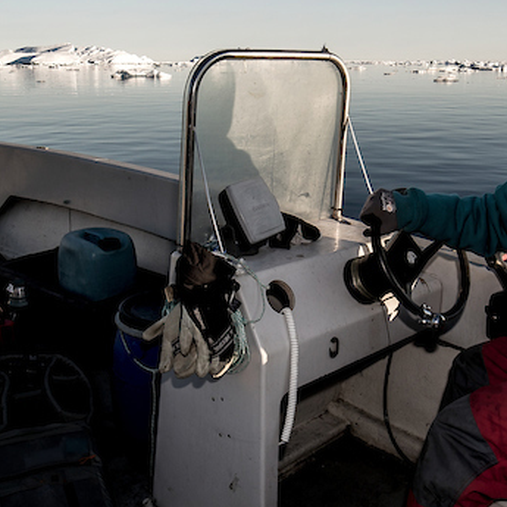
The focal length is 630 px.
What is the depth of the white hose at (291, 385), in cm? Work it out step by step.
Opposite edges: (290, 307), (288, 443)
Real span: about 38.7 cm
Apparent span = sqrt((290 - 288)^2 + (443 - 307)^2) = 136 px
Distance from the camera = focal length * real span / apparent span = 630 * 38.7 / 136 = 179.3 cm
